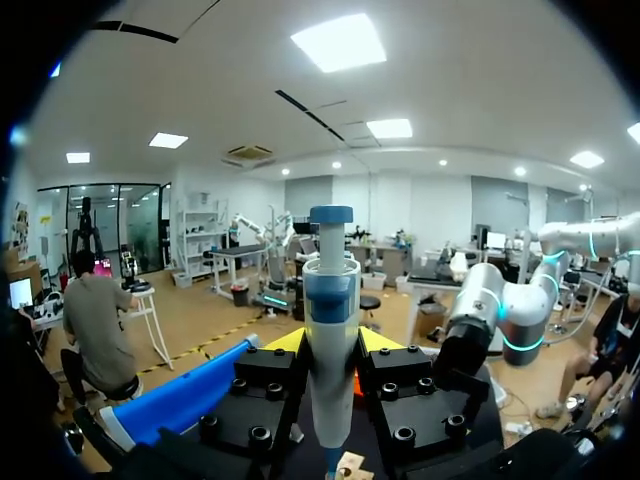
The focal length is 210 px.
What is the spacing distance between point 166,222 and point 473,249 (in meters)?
7.677

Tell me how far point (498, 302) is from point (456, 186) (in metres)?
5.123

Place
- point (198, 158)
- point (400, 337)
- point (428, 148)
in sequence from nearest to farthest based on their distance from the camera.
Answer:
1. point (400, 337)
2. point (428, 148)
3. point (198, 158)

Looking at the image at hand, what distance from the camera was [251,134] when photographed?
2811mm

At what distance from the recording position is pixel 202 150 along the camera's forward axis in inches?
122.52

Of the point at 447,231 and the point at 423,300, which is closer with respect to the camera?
the point at 423,300

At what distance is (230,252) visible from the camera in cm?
299.5

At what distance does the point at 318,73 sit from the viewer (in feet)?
4.810

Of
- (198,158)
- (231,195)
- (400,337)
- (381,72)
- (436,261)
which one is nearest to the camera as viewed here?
(381,72)

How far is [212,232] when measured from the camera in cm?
422.0

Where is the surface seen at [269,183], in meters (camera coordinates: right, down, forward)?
(-1.782, -1.951, 5.789)

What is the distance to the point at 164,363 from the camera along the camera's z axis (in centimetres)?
128.0

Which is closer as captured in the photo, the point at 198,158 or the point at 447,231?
the point at 198,158

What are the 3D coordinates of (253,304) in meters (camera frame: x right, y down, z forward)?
(-1.144, 0.798, 2.934)

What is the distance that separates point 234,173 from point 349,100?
3.797m

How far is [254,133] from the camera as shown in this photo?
2.788 m

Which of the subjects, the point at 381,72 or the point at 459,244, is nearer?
the point at 381,72

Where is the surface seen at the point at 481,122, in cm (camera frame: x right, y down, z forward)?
(195.9, -166.9, 186.1)

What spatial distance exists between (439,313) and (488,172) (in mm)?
3755

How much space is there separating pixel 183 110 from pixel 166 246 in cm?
410.2

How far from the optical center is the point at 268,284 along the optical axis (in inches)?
113.00

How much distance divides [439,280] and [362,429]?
1527 mm

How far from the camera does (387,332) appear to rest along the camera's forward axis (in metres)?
2.262
